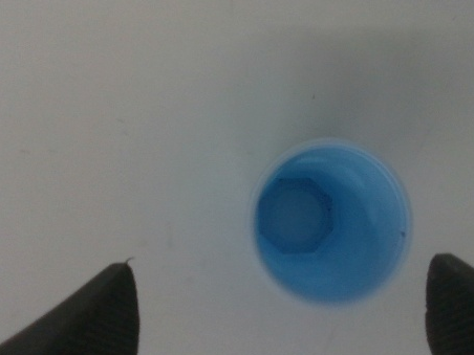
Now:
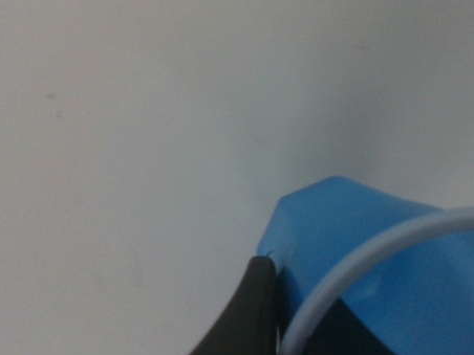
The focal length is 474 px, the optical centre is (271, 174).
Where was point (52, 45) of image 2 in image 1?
[132, 87]
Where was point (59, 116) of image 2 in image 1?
[131, 134]
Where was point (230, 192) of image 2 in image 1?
[244, 191]
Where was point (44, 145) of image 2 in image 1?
[120, 152]
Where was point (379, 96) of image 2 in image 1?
[350, 131]
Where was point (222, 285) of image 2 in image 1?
[236, 258]
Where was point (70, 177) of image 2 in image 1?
[135, 175]
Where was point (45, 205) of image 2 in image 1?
[117, 194]
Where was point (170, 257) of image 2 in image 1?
[200, 236]
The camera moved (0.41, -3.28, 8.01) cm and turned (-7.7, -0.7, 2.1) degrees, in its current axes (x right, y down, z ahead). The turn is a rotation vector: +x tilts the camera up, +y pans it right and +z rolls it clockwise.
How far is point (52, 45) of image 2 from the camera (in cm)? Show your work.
Same point in image 1: (132, 87)
Lens distortion: small
Without the rotation = (132, 87) rotated by (7.7, 0.7, -2.1) degrees = (129, 25)
Parallax in x = 129 - 52 = 77 px
Pixels from centre = 129 - 271 = -142 px
Depth = (focal length · move right - pixels from centre · move ahead) / parallax = (474 · 0.41 - (-142) · 8.01) / 77 = (194.34 - (-1137.42)) / 77 = 1331.76 / 77 = 17.3 cm
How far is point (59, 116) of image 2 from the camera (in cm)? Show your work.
Same point in image 1: (131, 134)
Lens distortion: small
Without the rotation = (131, 134) rotated by (7.7, 0.7, -2.1) degrees = (132, 74)
Parallax in x = 132 - 59 = 73 px
Pixels from centre = 132 - 271 = -139 px
Depth = (focal length · move right - pixels from centre · move ahead) / parallax = (474 · 0.41 - (-139) · 8.01) / 73 = (194.34 - (-1113.39)) / 73 = 1307.73 / 73 = 17.9 cm
